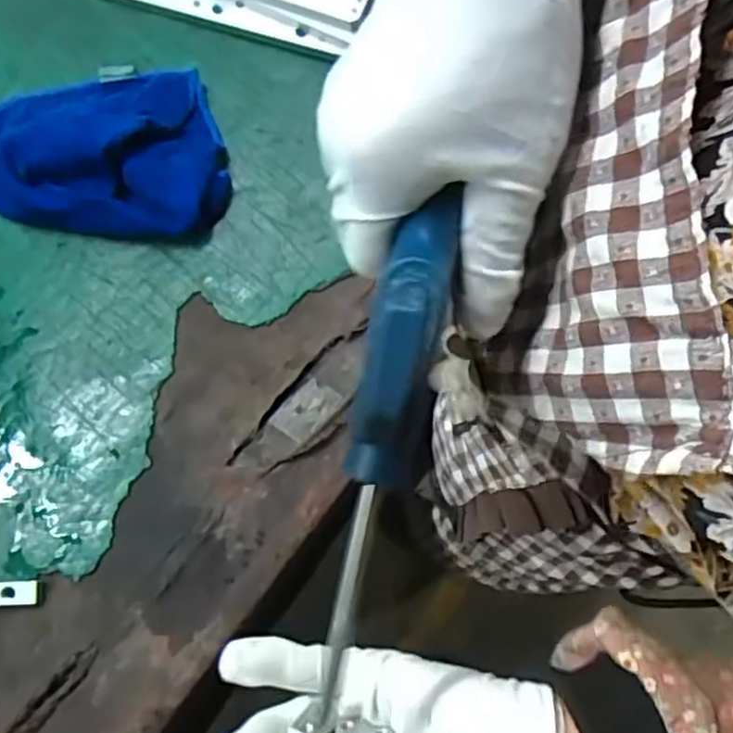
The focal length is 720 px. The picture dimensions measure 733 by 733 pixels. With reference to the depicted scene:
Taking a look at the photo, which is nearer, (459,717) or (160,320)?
(459,717)

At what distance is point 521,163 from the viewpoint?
21.4cm

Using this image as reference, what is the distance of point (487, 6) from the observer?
0.668 feet

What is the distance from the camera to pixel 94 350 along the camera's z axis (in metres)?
0.514

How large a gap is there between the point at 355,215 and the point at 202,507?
12.24 inches

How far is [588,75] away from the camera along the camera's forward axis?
0.223m

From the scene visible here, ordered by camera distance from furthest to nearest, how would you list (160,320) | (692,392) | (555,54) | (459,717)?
1. (160,320)
2. (459,717)
3. (555,54)
4. (692,392)

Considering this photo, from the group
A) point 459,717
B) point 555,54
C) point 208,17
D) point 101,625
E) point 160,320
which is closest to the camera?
point 555,54

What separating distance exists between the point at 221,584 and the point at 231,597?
11 mm

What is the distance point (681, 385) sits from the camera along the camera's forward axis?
0.187m

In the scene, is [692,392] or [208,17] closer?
[692,392]

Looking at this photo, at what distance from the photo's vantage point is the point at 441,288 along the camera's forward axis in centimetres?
20.6

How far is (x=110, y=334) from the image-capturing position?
517 mm

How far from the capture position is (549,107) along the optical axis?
8.24 inches

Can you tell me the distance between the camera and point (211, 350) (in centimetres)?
51.4

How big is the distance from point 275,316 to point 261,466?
0.360ft

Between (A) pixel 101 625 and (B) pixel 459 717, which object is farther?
(A) pixel 101 625

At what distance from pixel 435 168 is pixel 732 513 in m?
0.126

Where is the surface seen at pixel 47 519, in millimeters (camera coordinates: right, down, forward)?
(-219, 105, 486)

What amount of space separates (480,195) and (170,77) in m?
0.423

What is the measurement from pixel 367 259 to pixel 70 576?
0.359 meters

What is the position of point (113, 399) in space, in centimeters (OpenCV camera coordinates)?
(-17.8, 2.4, 50.4)

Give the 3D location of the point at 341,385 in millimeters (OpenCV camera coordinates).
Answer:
(-18, 13, 506)
